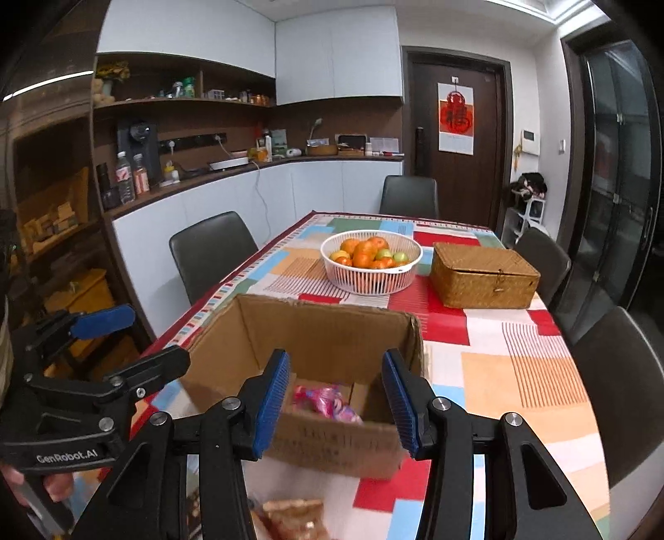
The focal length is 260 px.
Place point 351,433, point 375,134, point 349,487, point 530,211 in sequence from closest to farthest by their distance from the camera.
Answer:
point 351,433 < point 349,487 < point 530,211 < point 375,134

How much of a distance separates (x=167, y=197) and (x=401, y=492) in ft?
3.97

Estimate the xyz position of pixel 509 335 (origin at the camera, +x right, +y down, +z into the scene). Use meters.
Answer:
(0.351, 0.100, 0.423)

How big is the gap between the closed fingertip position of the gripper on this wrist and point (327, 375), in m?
0.24

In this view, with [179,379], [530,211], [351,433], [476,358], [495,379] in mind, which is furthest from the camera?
[530,211]

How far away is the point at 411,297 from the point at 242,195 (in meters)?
1.23

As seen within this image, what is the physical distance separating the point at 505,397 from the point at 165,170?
5.604ft

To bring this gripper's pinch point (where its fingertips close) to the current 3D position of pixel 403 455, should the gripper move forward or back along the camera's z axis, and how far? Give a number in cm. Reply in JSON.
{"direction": "forward", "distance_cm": 5.2}

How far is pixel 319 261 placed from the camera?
28.76 inches

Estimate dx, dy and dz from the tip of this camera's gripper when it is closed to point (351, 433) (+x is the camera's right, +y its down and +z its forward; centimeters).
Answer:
(1.1, 7.5, 4.1)

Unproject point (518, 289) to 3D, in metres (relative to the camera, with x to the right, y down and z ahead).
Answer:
(0.414, 0.008, 0.470)

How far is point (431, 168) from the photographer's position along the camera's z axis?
80.01 inches

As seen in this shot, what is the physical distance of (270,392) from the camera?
0.282 feet

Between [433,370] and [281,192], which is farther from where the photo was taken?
[281,192]

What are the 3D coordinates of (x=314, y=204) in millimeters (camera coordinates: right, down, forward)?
(-171, -672, 2033)

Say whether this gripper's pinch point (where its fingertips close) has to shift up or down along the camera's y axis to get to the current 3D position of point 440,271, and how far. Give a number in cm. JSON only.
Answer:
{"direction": "up", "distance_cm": 7.0}

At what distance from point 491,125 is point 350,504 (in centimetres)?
259.6

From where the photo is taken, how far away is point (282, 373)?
104 mm

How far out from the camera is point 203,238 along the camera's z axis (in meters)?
0.85

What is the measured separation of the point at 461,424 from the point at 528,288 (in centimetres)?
57.0

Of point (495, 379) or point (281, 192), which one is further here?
point (281, 192)

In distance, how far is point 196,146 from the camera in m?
1.36

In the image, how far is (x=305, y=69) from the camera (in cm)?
144.6

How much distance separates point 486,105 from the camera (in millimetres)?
1548

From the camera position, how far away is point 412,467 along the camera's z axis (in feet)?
0.80

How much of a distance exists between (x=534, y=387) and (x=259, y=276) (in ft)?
2.21

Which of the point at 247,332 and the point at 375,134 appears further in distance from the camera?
the point at 375,134
